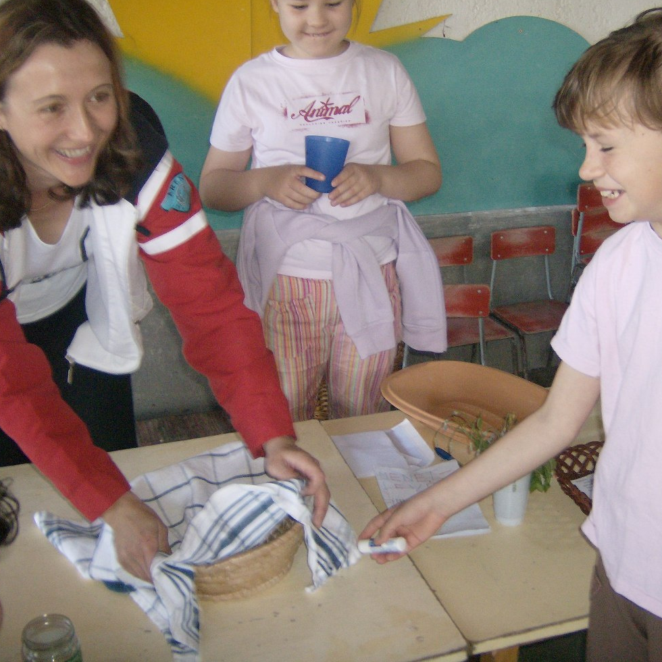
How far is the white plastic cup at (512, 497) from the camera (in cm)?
139.6
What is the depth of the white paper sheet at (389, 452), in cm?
166.7
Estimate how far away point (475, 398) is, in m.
1.74
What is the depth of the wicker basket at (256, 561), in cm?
115.1
